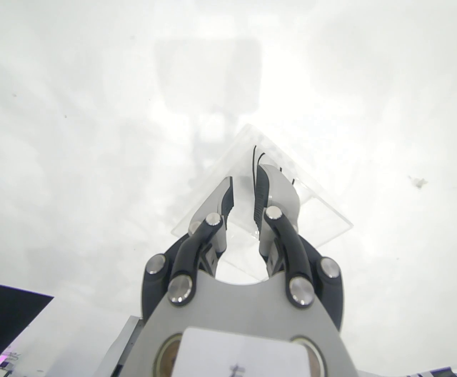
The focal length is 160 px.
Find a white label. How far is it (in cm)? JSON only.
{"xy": [207, 352], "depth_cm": 4.4}
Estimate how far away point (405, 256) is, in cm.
18.3
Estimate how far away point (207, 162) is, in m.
0.136
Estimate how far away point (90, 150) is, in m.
0.132
